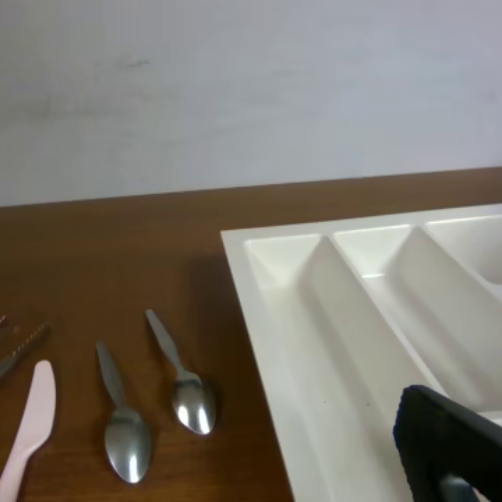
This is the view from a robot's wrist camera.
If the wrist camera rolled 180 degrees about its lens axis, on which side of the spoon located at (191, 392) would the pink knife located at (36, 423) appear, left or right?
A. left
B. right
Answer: B
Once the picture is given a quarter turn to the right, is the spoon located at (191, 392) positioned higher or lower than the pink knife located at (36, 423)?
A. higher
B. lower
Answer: B
